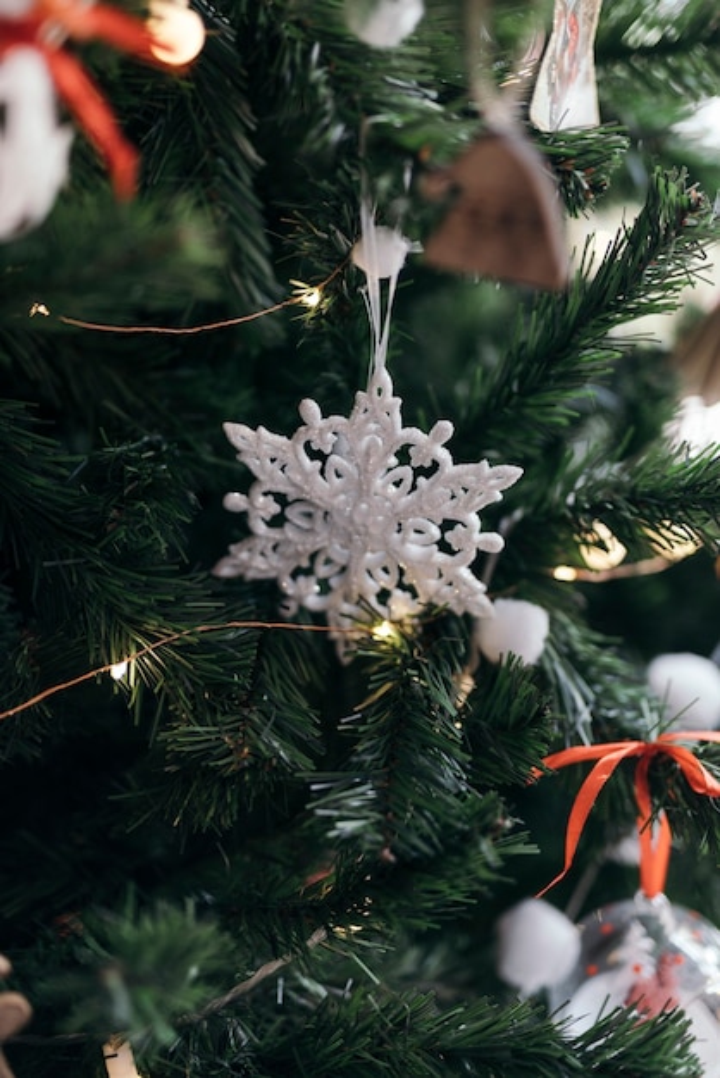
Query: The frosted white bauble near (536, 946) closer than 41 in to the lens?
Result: Yes
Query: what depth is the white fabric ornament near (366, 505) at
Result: 21 in
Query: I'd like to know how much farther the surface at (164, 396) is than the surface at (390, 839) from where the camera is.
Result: 5 in
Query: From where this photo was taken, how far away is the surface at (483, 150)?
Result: 18 in
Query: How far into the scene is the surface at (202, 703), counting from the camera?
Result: 21 in
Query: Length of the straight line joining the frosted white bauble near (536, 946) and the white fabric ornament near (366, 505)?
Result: 8 in
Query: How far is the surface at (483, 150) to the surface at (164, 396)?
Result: 7 in
